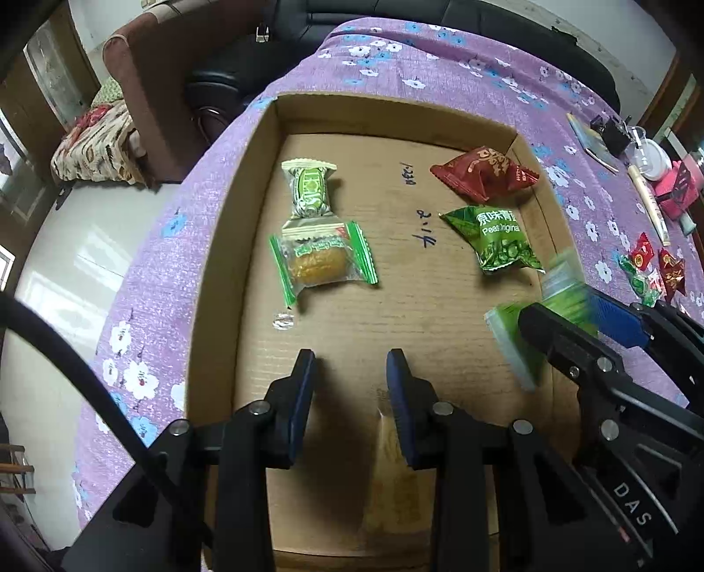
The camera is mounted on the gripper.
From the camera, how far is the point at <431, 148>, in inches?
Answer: 7.5 inches
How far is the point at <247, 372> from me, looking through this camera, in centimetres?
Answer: 12.7 centimetres
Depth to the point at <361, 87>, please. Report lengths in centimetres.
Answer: 22.4 centimetres
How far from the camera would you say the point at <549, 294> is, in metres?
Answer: 0.116 metres
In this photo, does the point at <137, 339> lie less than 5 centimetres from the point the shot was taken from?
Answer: No
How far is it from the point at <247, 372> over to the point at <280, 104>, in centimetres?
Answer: 18.4 centimetres
